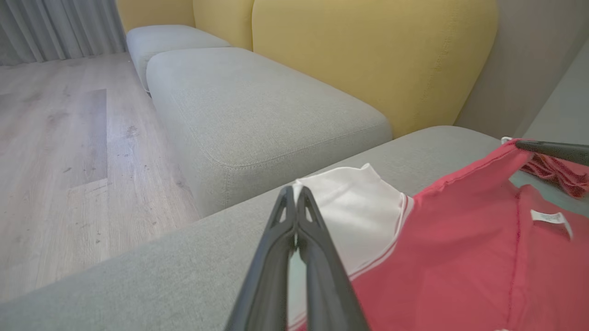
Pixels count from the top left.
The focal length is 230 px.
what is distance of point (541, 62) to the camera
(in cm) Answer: 60.1 cm
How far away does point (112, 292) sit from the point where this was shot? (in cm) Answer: 21.4 cm
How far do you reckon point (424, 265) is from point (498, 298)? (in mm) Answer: 72 mm
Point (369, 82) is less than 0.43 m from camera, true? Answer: no
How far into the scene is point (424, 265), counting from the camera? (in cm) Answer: 22.6 cm
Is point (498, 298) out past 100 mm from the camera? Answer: yes
